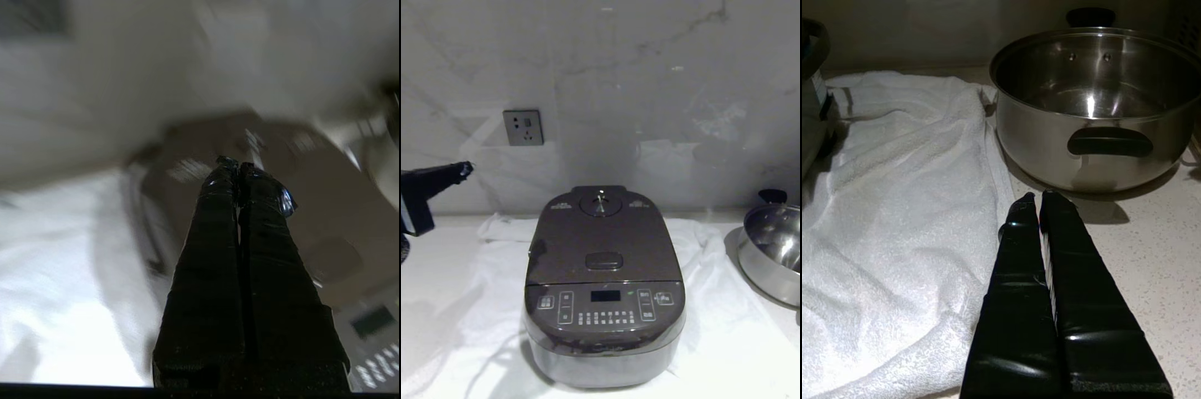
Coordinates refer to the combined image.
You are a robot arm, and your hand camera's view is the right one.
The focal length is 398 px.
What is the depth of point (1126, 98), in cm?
55.8
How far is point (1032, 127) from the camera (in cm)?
41.8
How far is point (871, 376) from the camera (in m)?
0.297
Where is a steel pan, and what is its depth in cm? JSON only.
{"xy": [1099, 103], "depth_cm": 55.9}
